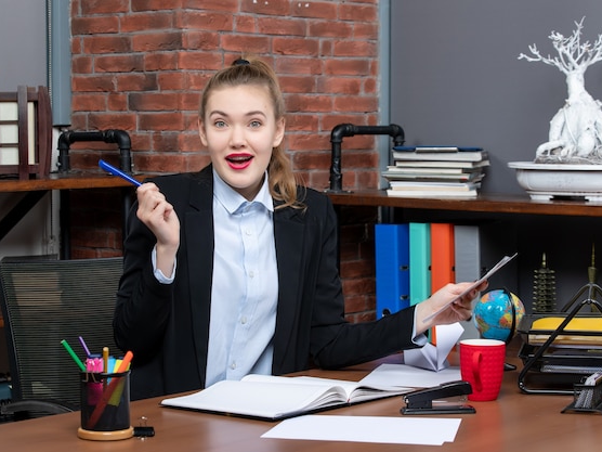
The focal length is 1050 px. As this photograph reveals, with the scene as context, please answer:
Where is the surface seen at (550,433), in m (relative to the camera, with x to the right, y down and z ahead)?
(0.39, 0.32, 1.65)

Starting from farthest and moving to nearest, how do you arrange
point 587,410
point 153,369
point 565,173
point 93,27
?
point 93,27, point 565,173, point 153,369, point 587,410

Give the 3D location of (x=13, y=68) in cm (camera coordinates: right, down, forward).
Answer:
(-100, -54, 365)

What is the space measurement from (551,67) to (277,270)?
156 centimetres

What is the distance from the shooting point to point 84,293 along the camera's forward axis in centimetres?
257

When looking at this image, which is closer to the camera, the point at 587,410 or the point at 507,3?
the point at 587,410

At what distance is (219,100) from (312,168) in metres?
1.53

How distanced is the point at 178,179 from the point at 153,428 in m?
0.78

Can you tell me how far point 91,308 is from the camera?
101 inches

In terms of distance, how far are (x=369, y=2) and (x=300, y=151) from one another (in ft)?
2.10

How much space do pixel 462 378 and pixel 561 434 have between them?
302 mm

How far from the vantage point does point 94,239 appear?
150 inches

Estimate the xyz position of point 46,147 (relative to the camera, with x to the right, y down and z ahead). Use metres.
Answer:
(-0.79, -0.24, 3.27)

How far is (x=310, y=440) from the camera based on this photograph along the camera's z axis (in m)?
1.61

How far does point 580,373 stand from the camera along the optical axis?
6.40ft

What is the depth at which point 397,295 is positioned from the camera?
359 centimetres

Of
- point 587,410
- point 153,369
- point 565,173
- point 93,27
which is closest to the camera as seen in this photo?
point 587,410

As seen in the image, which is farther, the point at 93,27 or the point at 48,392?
the point at 93,27

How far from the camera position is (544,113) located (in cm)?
348

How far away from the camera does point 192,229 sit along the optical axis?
2.25m

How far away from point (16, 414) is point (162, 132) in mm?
1367

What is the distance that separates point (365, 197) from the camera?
11.4 ft

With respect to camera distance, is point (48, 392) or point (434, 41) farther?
point (434, 41)
